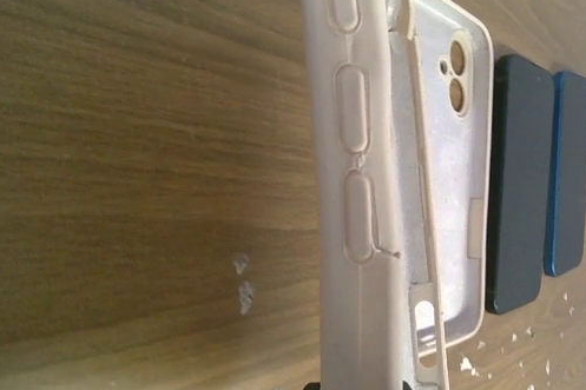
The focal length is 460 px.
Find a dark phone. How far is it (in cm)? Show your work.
Pixel: (524, 86)
Endpoints: (512, 307), (525, 59)
Span in the image = √((525 − 512)² + (307 − 59)²) = 248 px
True span ≈ 14.4 cm
Distance from the camera = focal length × true span / span in the image = 460 × 14.4 / 248 = 26.7 cm
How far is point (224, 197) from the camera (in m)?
0.13
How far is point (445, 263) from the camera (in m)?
0.22
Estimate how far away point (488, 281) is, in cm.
26.0
